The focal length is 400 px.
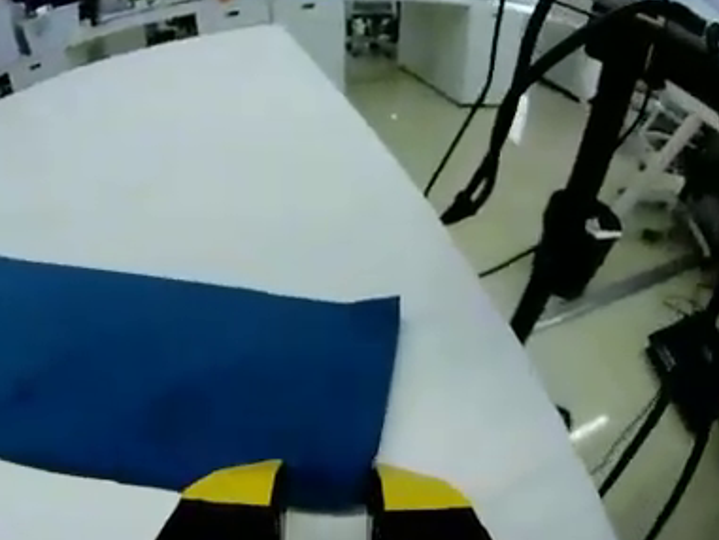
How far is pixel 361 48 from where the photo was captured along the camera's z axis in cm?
348.1

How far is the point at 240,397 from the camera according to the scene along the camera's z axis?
0.14 m

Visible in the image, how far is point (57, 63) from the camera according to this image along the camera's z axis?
1.55 meters

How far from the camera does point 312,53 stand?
78.21 inches

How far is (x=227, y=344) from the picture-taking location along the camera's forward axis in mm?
154

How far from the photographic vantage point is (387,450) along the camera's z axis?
0.13 metres

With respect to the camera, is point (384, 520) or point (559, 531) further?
point (559, 531)

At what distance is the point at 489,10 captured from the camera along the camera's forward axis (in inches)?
80.46

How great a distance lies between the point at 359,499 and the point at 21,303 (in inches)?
7.82

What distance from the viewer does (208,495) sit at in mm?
80

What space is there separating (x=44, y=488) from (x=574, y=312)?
133.0cm

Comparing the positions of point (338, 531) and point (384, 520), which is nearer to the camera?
point (384, 520)

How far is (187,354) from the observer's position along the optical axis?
150 mm

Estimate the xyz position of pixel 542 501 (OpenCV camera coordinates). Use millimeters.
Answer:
(67, 80, 114)

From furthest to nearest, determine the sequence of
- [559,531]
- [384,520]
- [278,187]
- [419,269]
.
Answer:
1. [278,187]
2. [419,269]
3. [559,531]
4. [384,520]

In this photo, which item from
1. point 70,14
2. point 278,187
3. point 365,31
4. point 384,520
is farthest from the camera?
point 365,31

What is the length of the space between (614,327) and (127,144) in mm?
1351

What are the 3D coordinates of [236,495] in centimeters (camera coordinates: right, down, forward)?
(-2.8, 5.4, 8.2)

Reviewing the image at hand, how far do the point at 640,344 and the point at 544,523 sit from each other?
4.236 feet

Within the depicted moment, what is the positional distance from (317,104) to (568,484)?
33.1cm

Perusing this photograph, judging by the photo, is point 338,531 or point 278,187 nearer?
point 338,531

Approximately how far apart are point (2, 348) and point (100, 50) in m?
2.92

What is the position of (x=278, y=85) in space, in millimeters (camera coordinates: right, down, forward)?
(-79, -188, 371)
